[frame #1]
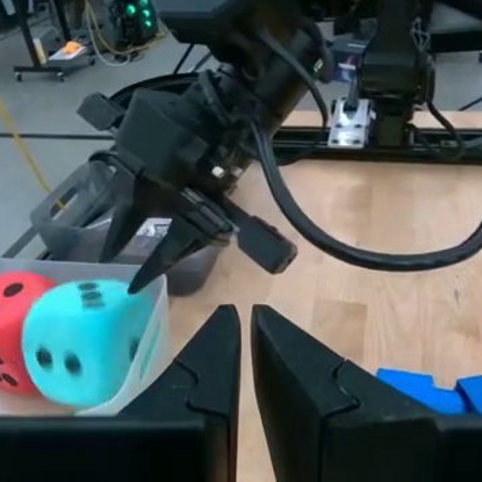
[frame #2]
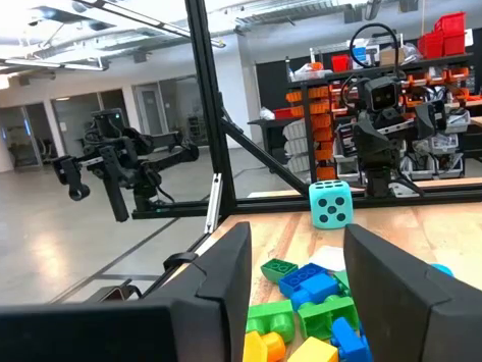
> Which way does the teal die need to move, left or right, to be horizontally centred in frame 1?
Right
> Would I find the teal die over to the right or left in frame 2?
Right
